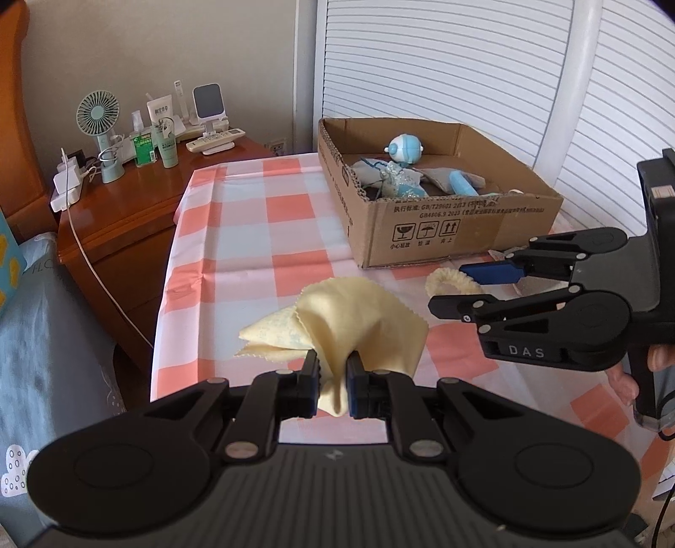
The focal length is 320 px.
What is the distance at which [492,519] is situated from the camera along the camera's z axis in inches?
1.41

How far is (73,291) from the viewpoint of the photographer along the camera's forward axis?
0.435m

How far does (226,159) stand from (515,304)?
0.589 metres

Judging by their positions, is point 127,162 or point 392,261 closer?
point 392,261

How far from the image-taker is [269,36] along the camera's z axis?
0.705 meters

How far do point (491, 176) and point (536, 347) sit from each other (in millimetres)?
366

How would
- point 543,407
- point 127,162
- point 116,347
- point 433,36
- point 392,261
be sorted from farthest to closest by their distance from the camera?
1. point 116,347
2. point 127,162
3. point 433,36
4. point 392,261
5. point 543,407

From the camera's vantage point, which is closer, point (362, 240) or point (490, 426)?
point (490, 426)

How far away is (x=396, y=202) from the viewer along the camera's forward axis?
9.42 inches

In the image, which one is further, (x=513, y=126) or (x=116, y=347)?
(x=116, y=347)

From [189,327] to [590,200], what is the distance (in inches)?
23.65

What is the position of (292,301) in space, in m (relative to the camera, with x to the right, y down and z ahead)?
(-0.035, 0.017, 0.265)

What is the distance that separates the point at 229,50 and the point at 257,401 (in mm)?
944

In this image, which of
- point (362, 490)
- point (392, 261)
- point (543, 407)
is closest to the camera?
point (362, 490)

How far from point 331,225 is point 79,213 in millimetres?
505

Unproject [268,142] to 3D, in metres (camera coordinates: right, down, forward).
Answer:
(-0.220, -0.468, 0.966)

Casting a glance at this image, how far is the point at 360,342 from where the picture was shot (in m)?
0.142

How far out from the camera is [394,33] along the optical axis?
569mm

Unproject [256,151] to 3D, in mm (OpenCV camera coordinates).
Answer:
(-162, -275, 609)

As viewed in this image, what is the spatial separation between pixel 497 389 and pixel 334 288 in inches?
6.23

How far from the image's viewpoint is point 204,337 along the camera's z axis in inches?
9.08

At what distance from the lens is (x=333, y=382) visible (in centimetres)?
13.1

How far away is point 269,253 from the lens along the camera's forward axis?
303mm
